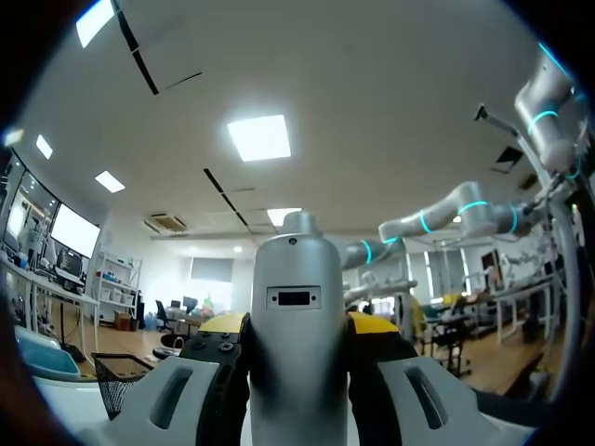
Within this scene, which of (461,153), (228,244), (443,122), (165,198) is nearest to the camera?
(443,122)

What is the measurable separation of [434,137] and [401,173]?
30.11 inches

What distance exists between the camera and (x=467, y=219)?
18.52 inches

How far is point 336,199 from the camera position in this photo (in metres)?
3.078

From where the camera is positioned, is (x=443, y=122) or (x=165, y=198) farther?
(x=165, y=198)

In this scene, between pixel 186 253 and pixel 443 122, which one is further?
pixel 186 253

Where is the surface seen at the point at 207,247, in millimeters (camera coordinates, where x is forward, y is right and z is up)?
(4669, -2440, -451)

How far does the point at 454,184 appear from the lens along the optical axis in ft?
8.213

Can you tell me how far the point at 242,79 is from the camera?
1.294 m

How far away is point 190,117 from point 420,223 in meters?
2.183

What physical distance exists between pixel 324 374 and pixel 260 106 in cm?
201.1

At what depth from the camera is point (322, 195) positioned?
2.995m

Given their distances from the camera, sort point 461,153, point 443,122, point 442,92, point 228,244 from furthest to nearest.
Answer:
point 228,244
point 461,153
point 443,122
point 442,92

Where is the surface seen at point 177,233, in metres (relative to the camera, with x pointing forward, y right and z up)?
(4.188, -3.107, -0.087)

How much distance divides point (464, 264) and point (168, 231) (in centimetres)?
752.1

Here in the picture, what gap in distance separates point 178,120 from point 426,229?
7.597ft

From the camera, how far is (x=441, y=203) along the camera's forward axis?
576 mm

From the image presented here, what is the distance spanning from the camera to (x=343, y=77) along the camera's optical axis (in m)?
1.311

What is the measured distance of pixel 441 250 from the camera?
406.4cm

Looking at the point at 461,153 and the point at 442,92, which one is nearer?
the point at 442,92

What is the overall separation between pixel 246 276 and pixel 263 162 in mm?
3454

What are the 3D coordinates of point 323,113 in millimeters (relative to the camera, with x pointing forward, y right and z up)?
(1692, 213, 1147)

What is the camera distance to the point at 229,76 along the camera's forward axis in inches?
49.06
